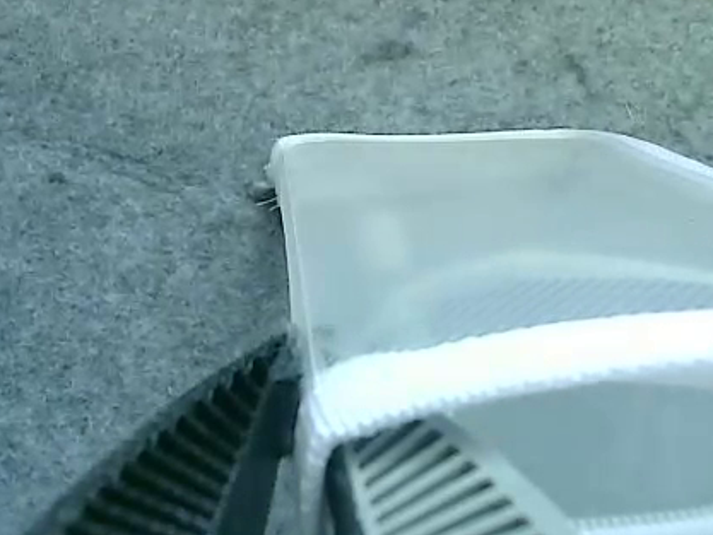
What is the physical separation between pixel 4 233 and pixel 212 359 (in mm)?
90

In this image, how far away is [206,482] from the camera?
0.299ft

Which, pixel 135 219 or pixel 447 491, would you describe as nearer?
pixel 447 491

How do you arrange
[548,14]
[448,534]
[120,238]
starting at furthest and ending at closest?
[548,14] > [120,238] > [448,534]

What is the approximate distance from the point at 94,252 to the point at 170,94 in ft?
0.226

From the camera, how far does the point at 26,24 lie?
0.988 ft

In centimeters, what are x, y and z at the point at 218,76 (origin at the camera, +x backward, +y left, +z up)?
(-30.3, 5.5, 7.6)

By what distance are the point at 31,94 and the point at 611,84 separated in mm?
231

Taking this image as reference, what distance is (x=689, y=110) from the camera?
31.9 centimetres

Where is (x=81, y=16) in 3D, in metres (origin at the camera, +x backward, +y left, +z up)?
(-0.304, 0.110, 0.101)

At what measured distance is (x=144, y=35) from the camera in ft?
1.000

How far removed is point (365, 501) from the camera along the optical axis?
8.7cm

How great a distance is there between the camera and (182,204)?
0.288 meters

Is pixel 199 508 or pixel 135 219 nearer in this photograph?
pixel 199 508

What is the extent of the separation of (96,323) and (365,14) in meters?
0.164

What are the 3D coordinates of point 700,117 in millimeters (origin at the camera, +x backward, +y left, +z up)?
(-319, -139, 61)

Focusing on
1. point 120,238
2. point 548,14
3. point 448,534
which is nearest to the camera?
point 448,534

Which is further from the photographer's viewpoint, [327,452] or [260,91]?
[260,91]

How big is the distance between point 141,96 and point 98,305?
0.084 metres

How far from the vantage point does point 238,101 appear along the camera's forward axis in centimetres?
30.1

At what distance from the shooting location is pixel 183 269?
28.2 centimetres

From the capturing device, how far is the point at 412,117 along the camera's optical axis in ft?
1.007

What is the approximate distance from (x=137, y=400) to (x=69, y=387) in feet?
0.079
